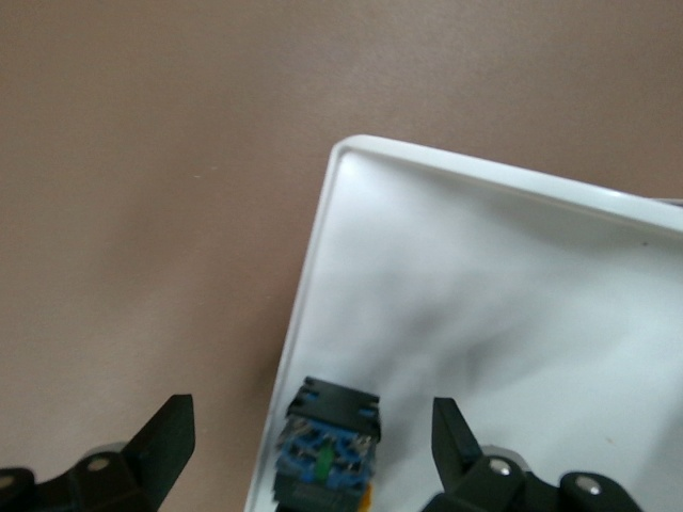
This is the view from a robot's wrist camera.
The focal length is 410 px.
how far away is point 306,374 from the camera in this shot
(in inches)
About 7.5 inches
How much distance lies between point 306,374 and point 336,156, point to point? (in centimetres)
About 10.6 centimetres
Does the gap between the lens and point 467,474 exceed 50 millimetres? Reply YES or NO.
YES
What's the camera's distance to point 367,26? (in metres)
About 0.215 metres
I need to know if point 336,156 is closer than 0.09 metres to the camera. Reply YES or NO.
NO
